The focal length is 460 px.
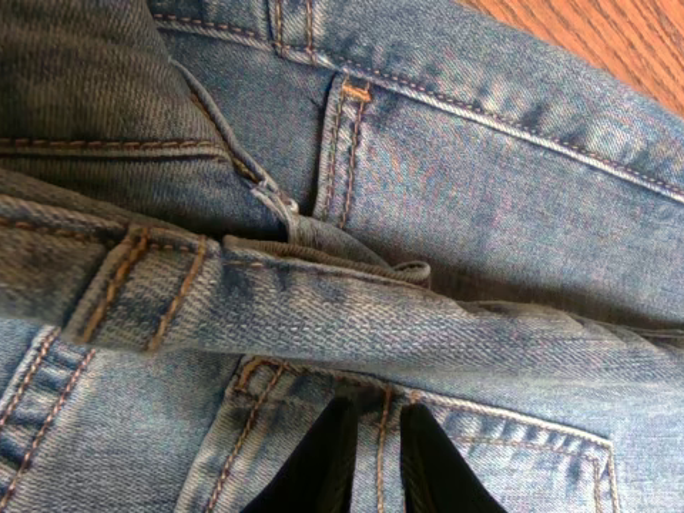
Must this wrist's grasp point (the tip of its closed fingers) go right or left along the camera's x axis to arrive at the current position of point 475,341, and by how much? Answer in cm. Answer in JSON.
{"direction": "right", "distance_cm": 2.2}

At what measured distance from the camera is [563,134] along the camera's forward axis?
12.6 cm

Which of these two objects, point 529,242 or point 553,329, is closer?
point 553,329

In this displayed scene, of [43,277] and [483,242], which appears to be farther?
[483,242]

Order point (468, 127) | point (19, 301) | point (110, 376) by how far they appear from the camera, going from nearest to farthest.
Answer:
point (19, 301), point (110, 376), point (468, 127)

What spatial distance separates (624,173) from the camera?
13.2 cm

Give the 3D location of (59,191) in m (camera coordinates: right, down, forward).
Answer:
(-0.047, -0.011, 0.082)

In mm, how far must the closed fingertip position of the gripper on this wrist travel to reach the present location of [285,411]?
24

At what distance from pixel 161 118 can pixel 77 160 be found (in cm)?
1.7

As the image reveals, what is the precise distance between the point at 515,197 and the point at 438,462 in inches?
3.36

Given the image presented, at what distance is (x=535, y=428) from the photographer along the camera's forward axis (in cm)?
12.6

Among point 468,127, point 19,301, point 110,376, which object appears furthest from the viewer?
point 468,127

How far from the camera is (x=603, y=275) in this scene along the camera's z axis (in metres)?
0.139

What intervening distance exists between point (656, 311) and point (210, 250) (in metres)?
0.143

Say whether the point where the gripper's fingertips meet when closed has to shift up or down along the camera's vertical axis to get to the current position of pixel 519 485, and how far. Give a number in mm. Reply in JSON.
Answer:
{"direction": "down", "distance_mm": 32}

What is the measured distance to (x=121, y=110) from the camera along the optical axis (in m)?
0.092

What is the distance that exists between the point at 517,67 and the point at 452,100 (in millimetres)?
21

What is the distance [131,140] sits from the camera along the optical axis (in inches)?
3.66

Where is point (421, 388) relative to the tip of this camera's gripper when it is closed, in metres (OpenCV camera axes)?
(0.012, -0.001, 0.019)

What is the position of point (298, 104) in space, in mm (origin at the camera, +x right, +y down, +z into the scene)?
(-10, -36, 111)

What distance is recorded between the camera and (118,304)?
77 millimetres

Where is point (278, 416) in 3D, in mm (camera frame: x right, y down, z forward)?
(-14, 37, 108)

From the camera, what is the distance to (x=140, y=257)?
0.259ft

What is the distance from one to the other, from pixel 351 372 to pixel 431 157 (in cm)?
5.8

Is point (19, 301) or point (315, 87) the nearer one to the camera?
point (19, 301)

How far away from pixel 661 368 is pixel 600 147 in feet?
0.218

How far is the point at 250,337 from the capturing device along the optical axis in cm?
8.6
